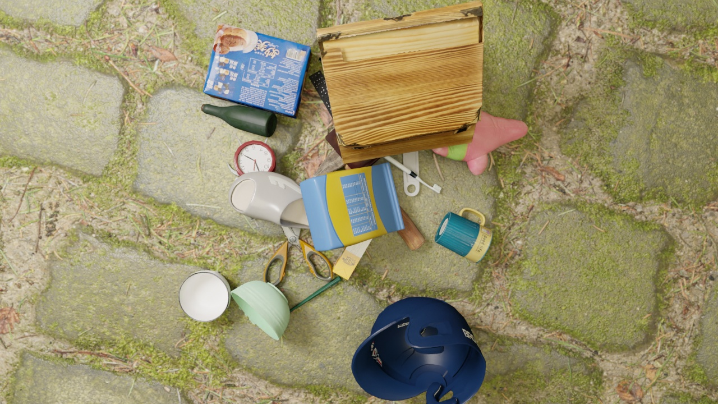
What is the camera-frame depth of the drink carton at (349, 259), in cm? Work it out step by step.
Edges: (370, 239), (346, 280)
Physical span parallel to the image plane ≈ 10.8 cm
Span in the image = sqrt((370 - 346)^2 + (280 - 239)^2) = 48 px
Focal length ≈ 510 px
Depth = focal length * physical span / span in the image = 510 * 10.8 / 48 = 114.8 cm
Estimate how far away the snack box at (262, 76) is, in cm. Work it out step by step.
Edges: (210, 57), (304, 81)
Physical span parallel to the image plane ≈ 21.2 cm
Span in the image = sqrt((304 - 210)^2 + (81 - 57)^2) = 97 px
Depth = focal length * physical span / span in the image = 510 * 21.2 / 97 = 111.5 cm
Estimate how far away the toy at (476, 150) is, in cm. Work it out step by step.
Edges: (433, 151), (528, 128)
Physical span parallel to the image plane ≈ 21.5 cm
Span in the image = sqrt((528 - 433)^2 + (151 - 128)^2) = 98 px
Depth = focal length * physical span / span in the image = 510 * 21.5 / 98 = 111.9 cm
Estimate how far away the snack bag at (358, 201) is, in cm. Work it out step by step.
Edges: (307, 218), (397, 196)
Physical span parallel to the image plane ≈ 19.9 cm
Span in the image = sqrt((397 - 307)^2 + (218 - 196)^2) = 93 px
Depth = focal length * physical span / span in the image = 510 * 19.9 / 93 = 109.1 cm
